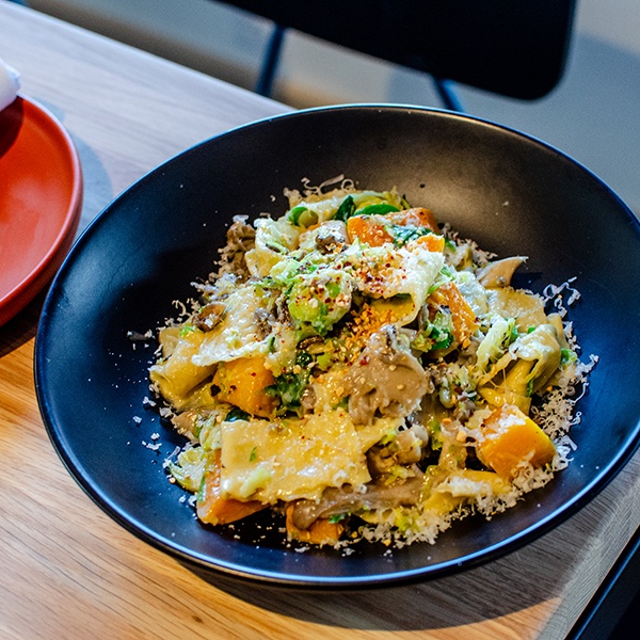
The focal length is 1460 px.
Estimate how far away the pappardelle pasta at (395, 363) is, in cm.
70.3
